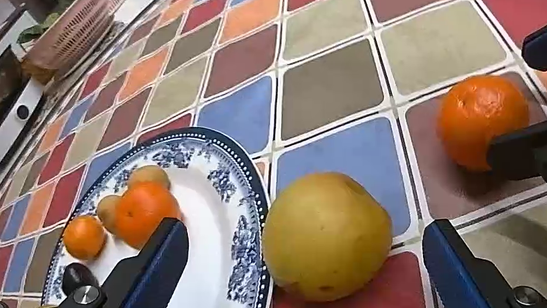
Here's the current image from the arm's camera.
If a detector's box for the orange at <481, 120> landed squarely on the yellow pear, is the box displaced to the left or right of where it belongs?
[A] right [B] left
B
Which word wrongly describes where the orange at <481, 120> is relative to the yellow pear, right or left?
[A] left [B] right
A
